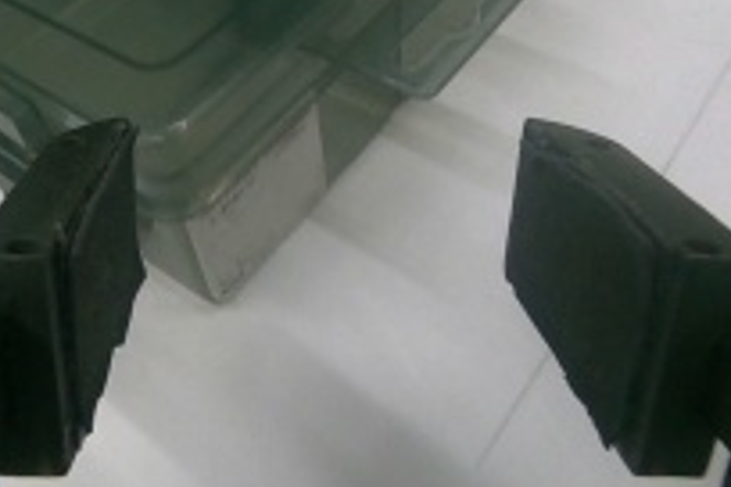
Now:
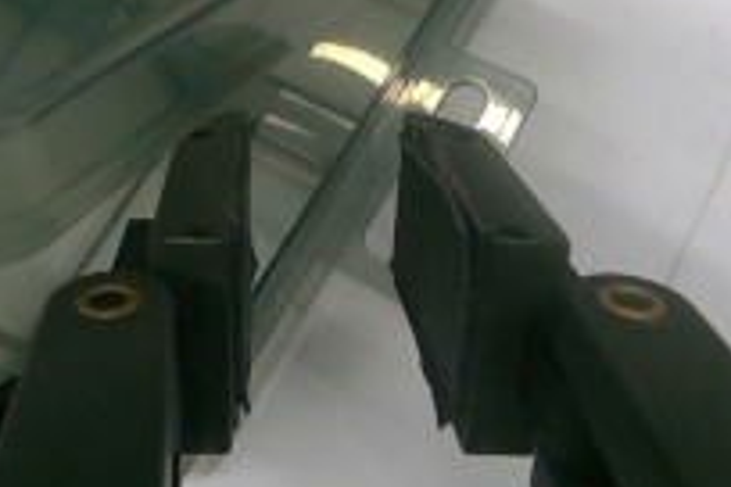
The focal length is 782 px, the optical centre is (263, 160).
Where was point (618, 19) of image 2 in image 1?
[615, 5]
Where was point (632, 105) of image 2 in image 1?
[627, 59]
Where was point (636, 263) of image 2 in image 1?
hidden
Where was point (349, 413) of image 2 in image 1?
[360, 265]
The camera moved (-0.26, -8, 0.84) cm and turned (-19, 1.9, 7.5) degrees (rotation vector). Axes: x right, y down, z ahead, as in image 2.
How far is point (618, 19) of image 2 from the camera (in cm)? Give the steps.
Match in image 1: (615, 5)
Lens distortion: small
With the camera's turn undone = (615, 5) rotated by (19, -1.9, -7.5) degrees = (588, -342)
Disparity in y = -342 - 19 = -361 px
Pixels from centre = -342 - 160 = -502 px
Depth = (focal length · move down - pixels from centre · move ahead) / disparity = (782 · (-8) - (-502) · 0.84) / (-361) = (-6256 - (-421.68)) / (-361) = -5834.32 / (-361) = 16.2 cm
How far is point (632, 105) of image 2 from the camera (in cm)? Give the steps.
Match in image 1: (627, 59)
Lens distortion: small
With the camera's turn undone = (627, 59) rotated by (19, -1.9, -7.5) degrees = (600, -275)
Disparity in y = -275 - 105 = -380 px
Pixels from centre = -275 - 160 = -435 px
Depth = (focal length · move down - pixels from centre · move ahead) / disparity = (782 · (-8) - (-435) · 0.84) / (-380) = (-6256 - (-365.4)) / (-380) = -5890.6 / (-380) = 15.5 cm
